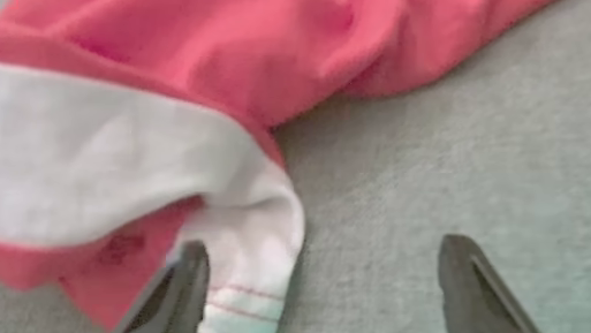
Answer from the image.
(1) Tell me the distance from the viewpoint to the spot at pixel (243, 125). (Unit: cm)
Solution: About 14.2 centimetres.
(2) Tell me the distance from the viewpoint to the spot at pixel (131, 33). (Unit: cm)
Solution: About 15.2 centimetres.
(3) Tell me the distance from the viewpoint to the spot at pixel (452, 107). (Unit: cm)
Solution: About 16.5 centimetres.
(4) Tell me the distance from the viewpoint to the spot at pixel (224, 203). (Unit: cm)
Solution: About 13.6 centimetres.
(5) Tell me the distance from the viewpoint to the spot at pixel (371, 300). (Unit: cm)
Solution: About 12.7 centimetres.
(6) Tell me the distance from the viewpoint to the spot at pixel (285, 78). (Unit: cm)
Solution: About 14.9 centimetres.
